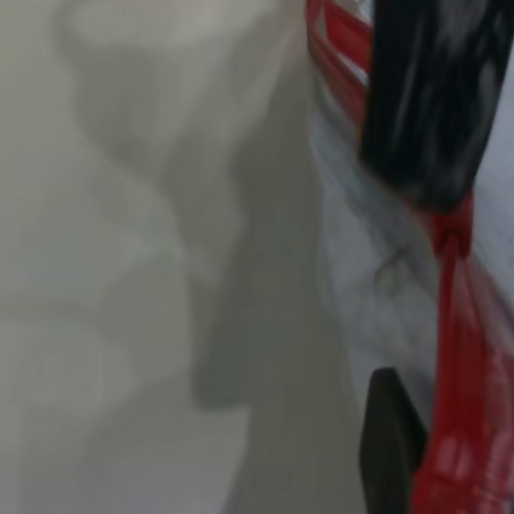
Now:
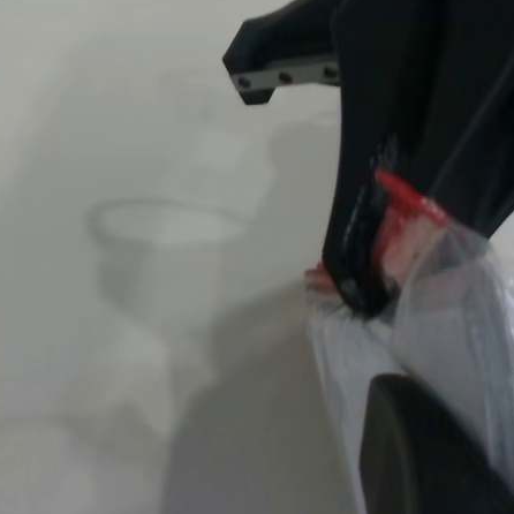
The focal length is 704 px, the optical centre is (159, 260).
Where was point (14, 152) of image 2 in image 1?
out of view
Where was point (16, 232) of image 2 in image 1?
out of view
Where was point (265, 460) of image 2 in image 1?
[264, 201]
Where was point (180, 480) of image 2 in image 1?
[159, 238]
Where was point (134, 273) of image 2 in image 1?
out of view
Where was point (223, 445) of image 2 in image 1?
[209, 191]
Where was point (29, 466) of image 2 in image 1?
out of view
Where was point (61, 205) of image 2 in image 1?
out of view
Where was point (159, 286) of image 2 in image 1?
[113, 3]
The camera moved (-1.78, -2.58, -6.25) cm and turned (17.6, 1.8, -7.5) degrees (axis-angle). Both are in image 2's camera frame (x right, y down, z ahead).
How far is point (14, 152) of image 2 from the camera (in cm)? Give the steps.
Match in image 1: out of view, so can't triangulate
Depth ≈ 38.4 cm
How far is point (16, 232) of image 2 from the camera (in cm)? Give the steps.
Match in image 1: out of view, so can't triangulate
Depth ≈ 34.5 cm
